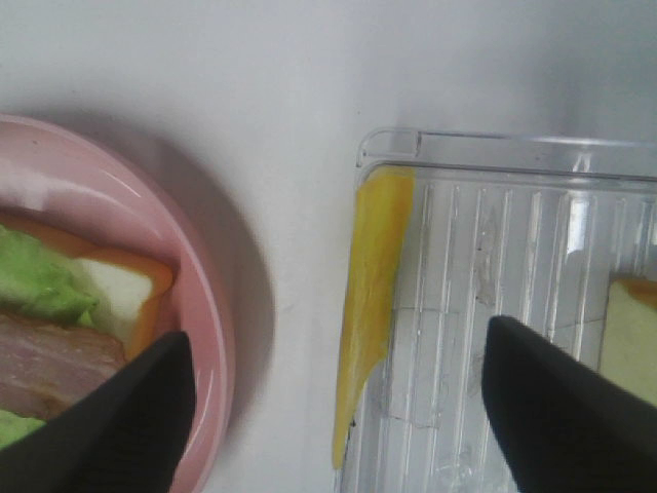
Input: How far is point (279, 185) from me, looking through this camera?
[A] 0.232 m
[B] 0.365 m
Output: A
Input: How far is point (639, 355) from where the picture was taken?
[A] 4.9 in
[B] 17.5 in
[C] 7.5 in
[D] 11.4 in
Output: C
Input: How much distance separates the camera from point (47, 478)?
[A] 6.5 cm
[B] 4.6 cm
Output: A
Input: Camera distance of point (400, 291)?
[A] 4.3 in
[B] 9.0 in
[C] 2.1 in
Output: B
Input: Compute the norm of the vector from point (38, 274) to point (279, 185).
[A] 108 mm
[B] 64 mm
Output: A
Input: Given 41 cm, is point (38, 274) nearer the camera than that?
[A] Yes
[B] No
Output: A
